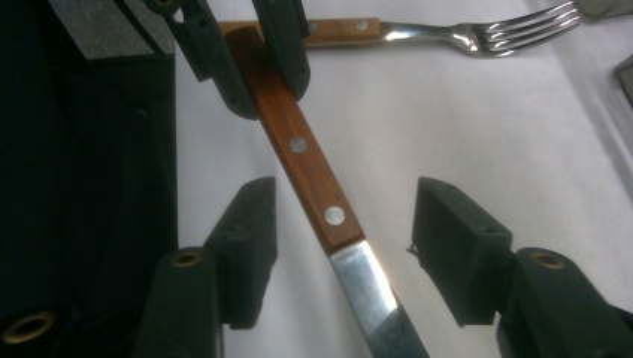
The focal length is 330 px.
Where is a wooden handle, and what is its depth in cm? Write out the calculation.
Pixel: (302, 158)
Edges: (274, 146), (310, 128)
Apparent size = √((310 − 274)² + (146 − 128)²) = 40 px
Physical size ≈ 1.4 cm
Distance = focal length × physical size / apparent size = 330 × 1.4 / 40 = 11.5 cm
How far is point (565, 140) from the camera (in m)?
0.167
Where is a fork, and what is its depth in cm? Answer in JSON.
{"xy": [491, 41], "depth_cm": 18.3}
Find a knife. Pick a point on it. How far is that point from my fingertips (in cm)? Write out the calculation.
Where the fingertips would meet: at (341, 198), depth ≈ 11.2 cm
Knife: at (387, 330), depth ≈ 7.7 cm
Forward = object depth − fingertip depth = 7.7 − 11.2 = -3.5 cm
Right of the fingertips ≈ 0.8 cm
Down from the fingertips ≈ 3.0 cm
Total distance = √(forward² + right² + down²) = √((-3.5)² + 0.8² + 3.0²) = 4.7 cm
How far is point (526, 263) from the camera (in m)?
0.064
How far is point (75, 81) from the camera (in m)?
0.231
